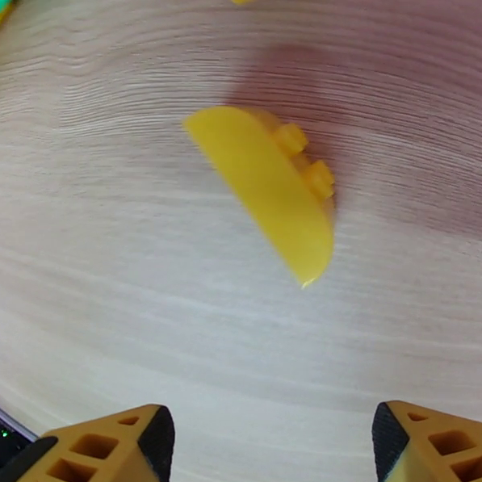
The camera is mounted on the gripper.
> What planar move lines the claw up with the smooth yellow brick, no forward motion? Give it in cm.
0.1 centimeters to the left / 5.6 centimeters up.
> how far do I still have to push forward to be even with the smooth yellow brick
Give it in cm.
3.5 centimeters.
